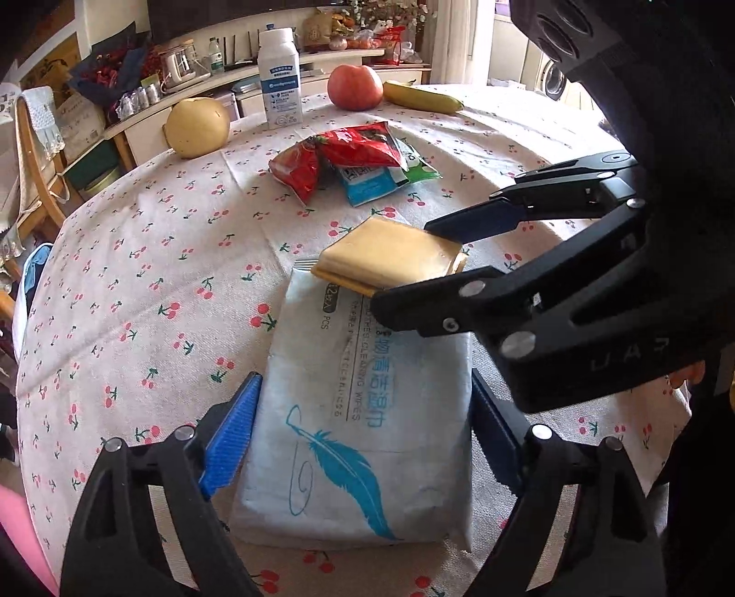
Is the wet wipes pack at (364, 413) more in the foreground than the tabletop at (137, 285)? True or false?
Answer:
True
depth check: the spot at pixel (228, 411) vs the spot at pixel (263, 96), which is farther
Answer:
spot at pixel (263, 96)
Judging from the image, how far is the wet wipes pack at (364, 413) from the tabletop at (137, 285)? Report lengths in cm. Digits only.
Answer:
17.9
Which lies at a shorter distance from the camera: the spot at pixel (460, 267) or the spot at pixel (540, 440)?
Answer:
spot at pixel (540, 440)
